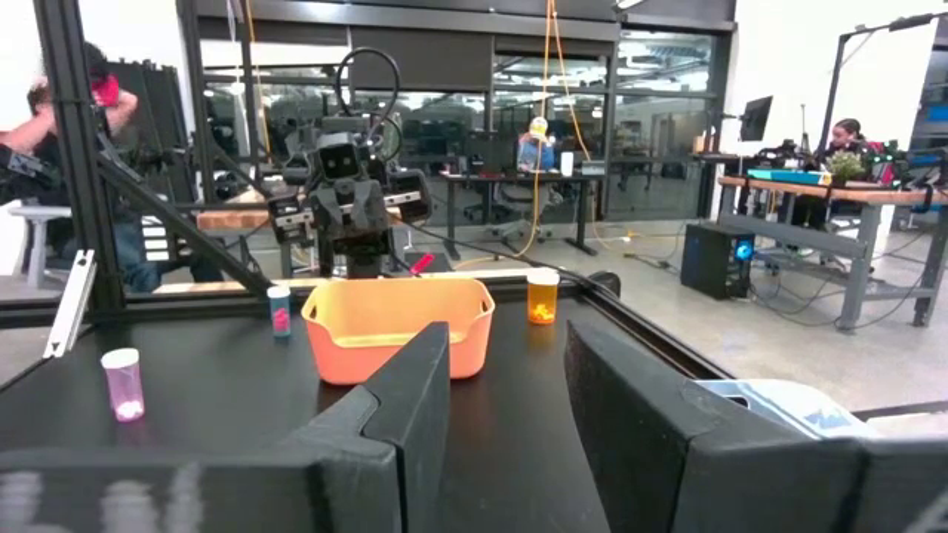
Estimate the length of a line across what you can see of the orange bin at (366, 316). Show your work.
Physical size ≈ 17.9 cm
Edges: (309, 333), (490, 327)
Size in pixels = sqrt((490 - 309)^2 + (333 - 327)^2) = 181 px
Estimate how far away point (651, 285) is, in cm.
360.4
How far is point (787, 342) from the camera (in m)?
2.567
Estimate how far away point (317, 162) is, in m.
0.561
